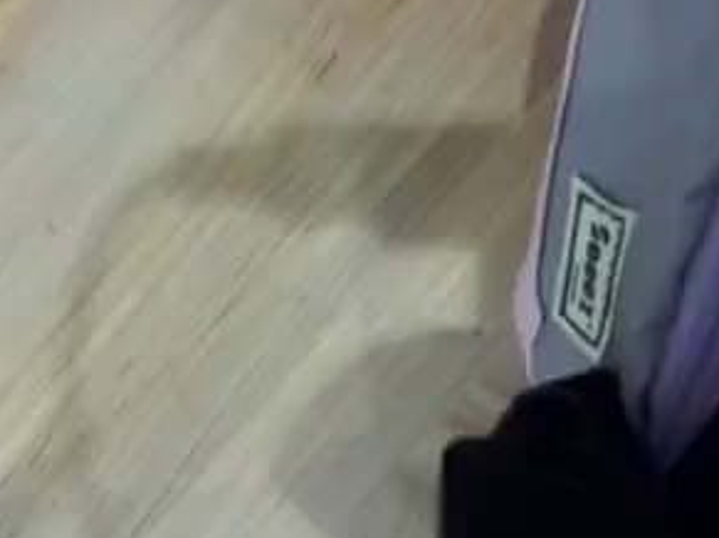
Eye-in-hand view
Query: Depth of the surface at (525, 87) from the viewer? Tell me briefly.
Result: Roughly 28.2 cm from the viewpoint.
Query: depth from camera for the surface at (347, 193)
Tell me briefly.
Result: Roughly 28.8 cm.
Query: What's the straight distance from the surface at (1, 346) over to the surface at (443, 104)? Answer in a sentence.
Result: It comes to 16.2 cm.
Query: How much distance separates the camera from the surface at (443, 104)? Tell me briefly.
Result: Close to 28.5 cm.
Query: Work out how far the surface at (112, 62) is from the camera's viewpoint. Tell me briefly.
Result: 29.5 cm.
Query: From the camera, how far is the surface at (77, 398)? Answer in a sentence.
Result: It's about 29.6 cm away.
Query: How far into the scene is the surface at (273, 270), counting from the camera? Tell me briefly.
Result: 29.0 cm.
